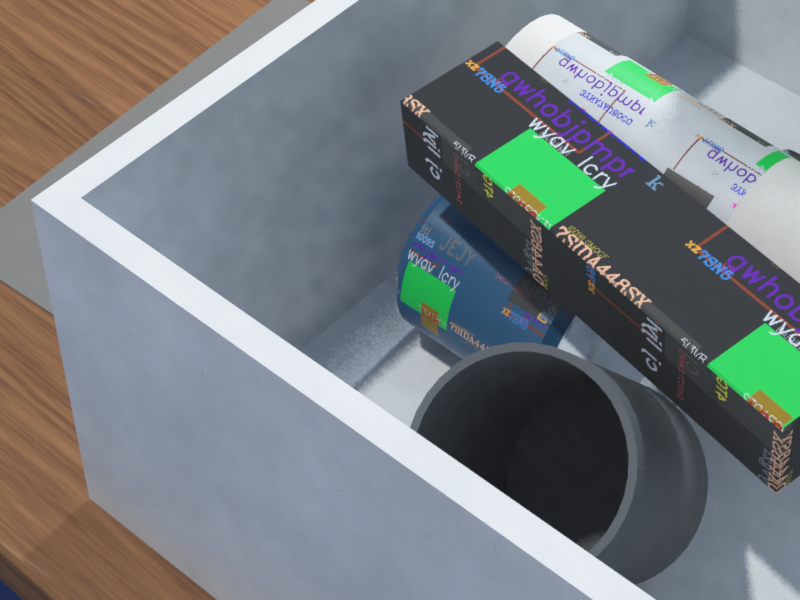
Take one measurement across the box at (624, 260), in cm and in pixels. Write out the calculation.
Real span: about 5.9 cm
Edges: (576, 315), (685, 192)
Span in pixels = sqrt((685 - 576)^2 + (315 - 192)^2) = 164 px
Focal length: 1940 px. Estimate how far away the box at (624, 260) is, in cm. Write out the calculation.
Depth = focal length * real span / span in pixels = 1940 * 5.9 / 164 = 69.8 cm
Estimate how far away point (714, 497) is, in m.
0.78
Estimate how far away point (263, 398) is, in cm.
61.8
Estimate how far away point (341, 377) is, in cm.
81.7
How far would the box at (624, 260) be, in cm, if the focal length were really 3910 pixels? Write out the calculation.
Depth = focal length * real span / span in pixels = 3910 * 5.9 / 164 = 140.7 cm
